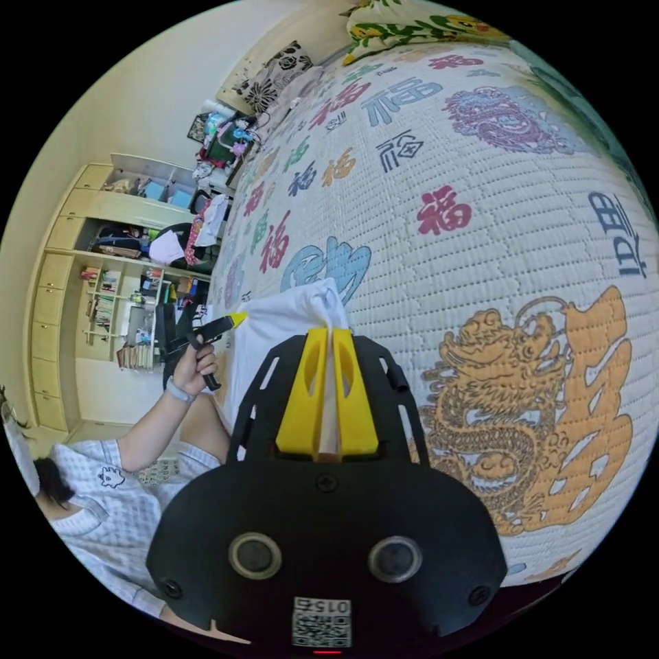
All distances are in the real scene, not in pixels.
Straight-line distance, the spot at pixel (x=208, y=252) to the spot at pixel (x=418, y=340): 1832 millimetres.
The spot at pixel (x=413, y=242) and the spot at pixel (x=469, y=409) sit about 144 millimetres from each other.
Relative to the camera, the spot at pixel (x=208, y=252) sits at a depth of 1418 millimetres.
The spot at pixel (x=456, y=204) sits 122 millimetres from the camera.
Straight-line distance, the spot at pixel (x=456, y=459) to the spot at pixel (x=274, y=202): 556 millimetres.
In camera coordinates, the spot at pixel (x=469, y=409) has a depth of 109 millimetres.
